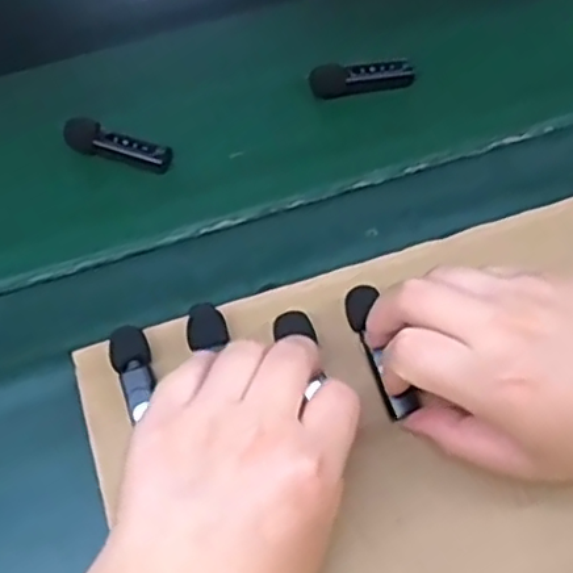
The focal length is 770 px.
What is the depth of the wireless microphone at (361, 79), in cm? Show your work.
Opposite edges: (309, 85), (414, 69)
Real span parallel to the image plane ≈ 6.7 cm
Apparent span = √((414 − 309)² + (85 − 69)²) = 106 px
Distance = focal length × real span / apparent span = 770 × 6.7 / 106 = 48.7 cm
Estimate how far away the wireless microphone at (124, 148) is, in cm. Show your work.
Opposite edges: (63, 127), (170, 166)
Real span parallel to the image plane ≈ 6.9 cm
Apparent span = √((170 − 63)² + (166 − 127)²) = 114 px
Distance = focal length × real span / apparent span = 770 × 6.9 / 114 = 46.6 cm
